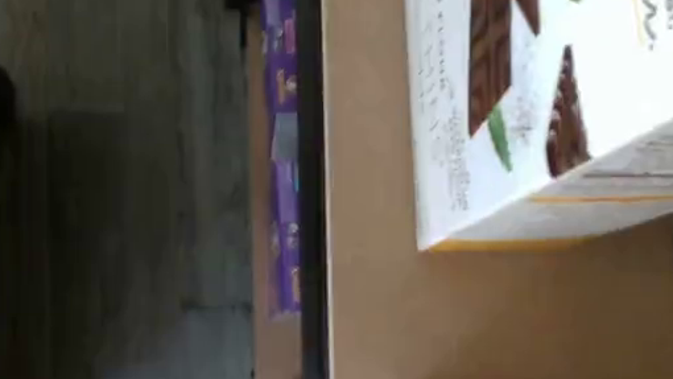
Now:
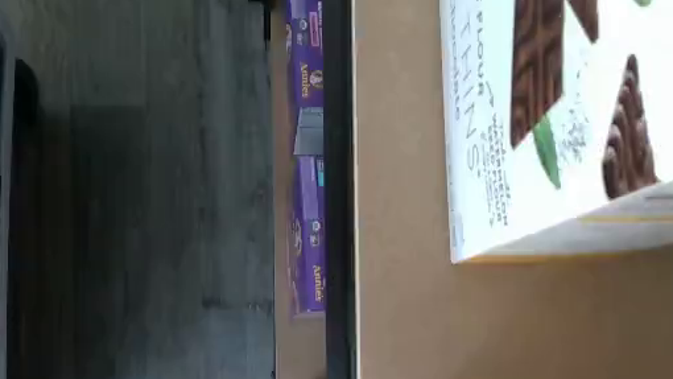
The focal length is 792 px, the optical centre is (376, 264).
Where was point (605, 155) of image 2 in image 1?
[547, 137]
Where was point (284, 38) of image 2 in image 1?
[260, 45]
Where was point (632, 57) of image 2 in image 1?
[568, 47]
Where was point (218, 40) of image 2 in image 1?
[195, 46]
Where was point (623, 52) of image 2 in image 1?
[561, 43]
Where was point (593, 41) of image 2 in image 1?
[536, 34]
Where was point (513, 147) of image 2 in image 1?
[471, 136]
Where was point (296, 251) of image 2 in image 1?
[274, 253]
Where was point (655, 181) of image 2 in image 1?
[589, 158]
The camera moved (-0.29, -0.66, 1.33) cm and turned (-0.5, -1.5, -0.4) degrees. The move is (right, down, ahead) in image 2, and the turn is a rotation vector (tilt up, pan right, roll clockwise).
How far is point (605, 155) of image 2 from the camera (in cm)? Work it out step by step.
Same point in image 1: (547, 137)
Lens distortion: small
Without the rotation = (547, 137) rotated by (0.5, 1.5, 0.4) degrees = (570, 130)
Parallax in x = 570 - 605 = -35 px
Pixels from centre = 570 - 376 = 194 px
Depth = (focal length × move right - pixels from centre × move ahead) / parallax = (792 × (-0.29) - 194 × 1.33) / (-35) = (-229.68 - 258.02) / (-35) = -487.7 / (-35) = 13.9 cm
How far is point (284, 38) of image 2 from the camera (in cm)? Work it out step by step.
Same point in image 1: (260, 45)
Lens distortion: small
Without the rotation = (260, 45) rotated by (0.5, 1.5, 0.4) degrees = (282, 38)
Parallax in x = 282 - 284 = -2 px, too small to triangulate
Depth ≈ 93.3 cm
